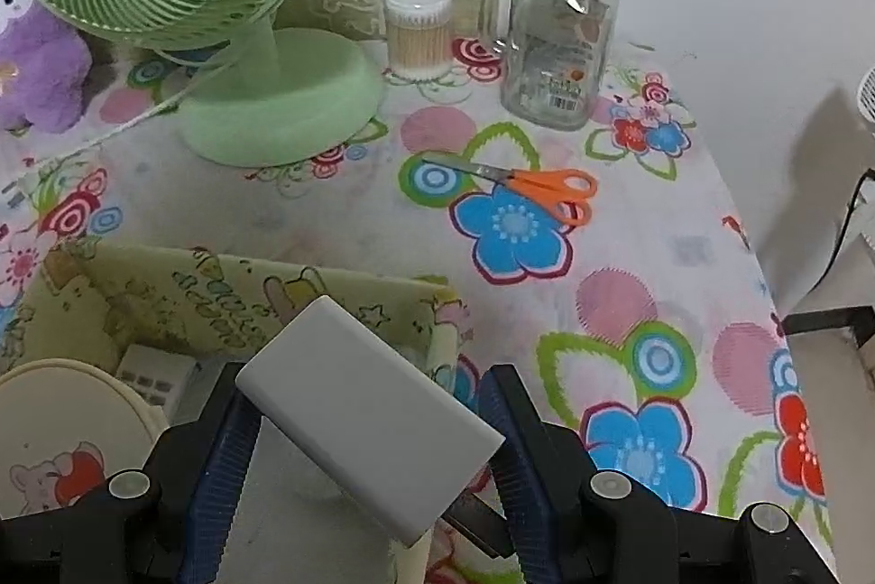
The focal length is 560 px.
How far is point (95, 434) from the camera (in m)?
0.123
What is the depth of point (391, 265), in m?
0.345
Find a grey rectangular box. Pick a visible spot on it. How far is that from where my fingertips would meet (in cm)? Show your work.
Where the fingertips would meet: at (373, 390), depth ≈ 12.9 cm
Grey rectangular box: at (370, 419), depth ≈ 9.3 cm
Forward = object depth - fingertip depth = 9.3 - 12.9 = -3.6 cm
Right of the fingertips ≈ -0.1 cm
Down from the fingertips ≈ -0.5 cm
Straight-line distance = √(forward² + right² + down²) = √((-3.6)² + (-0.1)² + (-0.5)²) = 3.6 cm
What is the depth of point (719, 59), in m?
0.505
